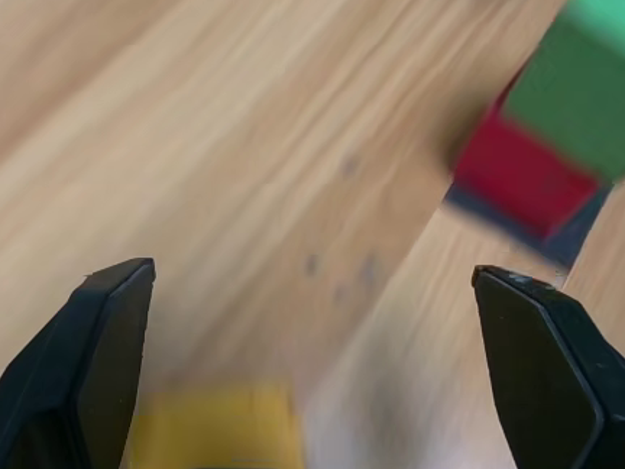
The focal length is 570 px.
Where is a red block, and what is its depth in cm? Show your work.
Location: (507, 165)
Edge pixels: (477, 126), (568, 217)
Span in pixels = √((568 - 477)² + (217 - 126)²) = 129 px
Actual span ≈ 4.2 cm
Distance = focal length · actual span / span in pixels = 570 · 4.2 / 129 = 18.6 cm
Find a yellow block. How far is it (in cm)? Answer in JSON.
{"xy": [240, 427], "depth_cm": 12.9}
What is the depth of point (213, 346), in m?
0.18
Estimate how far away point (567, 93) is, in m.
0.15
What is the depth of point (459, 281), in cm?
18.8
